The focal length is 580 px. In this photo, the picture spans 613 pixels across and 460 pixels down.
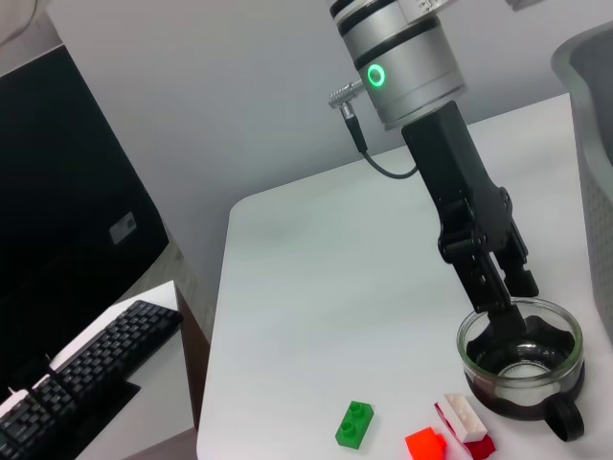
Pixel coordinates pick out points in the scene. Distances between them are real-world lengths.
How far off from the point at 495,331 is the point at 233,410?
0.214 m

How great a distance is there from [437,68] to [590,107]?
0.087 metres

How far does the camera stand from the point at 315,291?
55.8cm

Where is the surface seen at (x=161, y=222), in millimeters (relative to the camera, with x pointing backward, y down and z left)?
(-956, -18, 248)

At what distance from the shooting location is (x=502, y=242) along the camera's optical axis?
394 millimetres

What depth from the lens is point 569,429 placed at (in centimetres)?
34.3

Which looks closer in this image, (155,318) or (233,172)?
(233,172)

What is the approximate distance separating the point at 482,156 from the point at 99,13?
46.4cm

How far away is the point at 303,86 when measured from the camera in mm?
727

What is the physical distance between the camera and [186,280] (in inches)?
83.54

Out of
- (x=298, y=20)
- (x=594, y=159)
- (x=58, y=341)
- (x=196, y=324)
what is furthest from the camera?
(x=196, y=324)

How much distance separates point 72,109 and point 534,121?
59.4 cm

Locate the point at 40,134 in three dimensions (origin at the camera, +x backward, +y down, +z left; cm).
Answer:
(-75.2, -12.7, 34.8)

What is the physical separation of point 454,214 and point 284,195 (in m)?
0.392

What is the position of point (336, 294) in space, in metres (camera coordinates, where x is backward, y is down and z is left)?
(-0.544, 0.057, -0.023)

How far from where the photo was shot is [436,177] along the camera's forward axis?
1.213 ft

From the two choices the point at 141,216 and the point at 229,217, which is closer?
the point at 229,217

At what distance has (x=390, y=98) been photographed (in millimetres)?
352

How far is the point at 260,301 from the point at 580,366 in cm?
30.4

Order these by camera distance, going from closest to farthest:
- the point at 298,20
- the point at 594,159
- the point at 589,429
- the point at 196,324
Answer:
the point at 594,159 < the point at 589,429 < the point at 298,20 < the point at 196,324

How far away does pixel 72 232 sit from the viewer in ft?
2.653

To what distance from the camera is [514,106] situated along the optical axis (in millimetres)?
764

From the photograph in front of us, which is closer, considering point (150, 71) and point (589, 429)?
point (589, 429)
